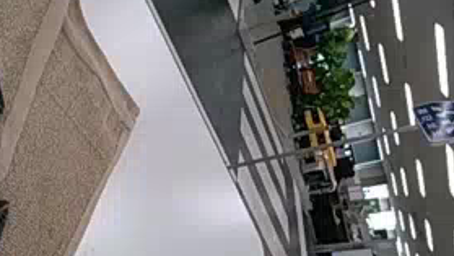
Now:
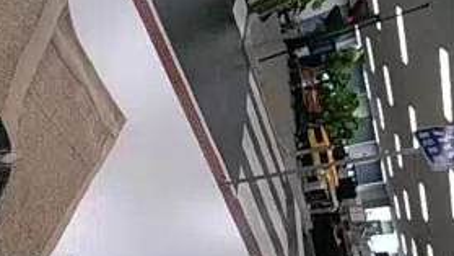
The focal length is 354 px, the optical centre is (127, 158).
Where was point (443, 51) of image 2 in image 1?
[438, 26]
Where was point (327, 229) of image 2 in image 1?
[327, 209]
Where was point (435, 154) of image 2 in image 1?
[434, 129]
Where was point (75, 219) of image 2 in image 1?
[95, 215]
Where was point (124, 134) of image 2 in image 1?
[138, 126]
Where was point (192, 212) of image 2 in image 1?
[206, 201]
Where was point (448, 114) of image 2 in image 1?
[444, 89]
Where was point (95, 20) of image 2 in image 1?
[101, 5]
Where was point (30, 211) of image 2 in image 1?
[50, 210]
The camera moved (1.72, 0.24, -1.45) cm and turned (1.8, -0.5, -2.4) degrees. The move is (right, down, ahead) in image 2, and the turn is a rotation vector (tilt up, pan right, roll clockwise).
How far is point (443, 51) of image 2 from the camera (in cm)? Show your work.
Same point in image 1: (438, 26)
Lens distortion: too large to triangulate
Depth by eye ≈ 506.1 cm
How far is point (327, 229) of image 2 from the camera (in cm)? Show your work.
Same point in image 1: (327, 209)
Lens distortion: small
Without the rotation = (327, 209) rotated by (-1.8, 0.5, 2.4) degrees = (330, 229)
Shift in x = 330 - 327 = 3 px, too small to triangulate
Depth by eye ≈ 734.5 cm
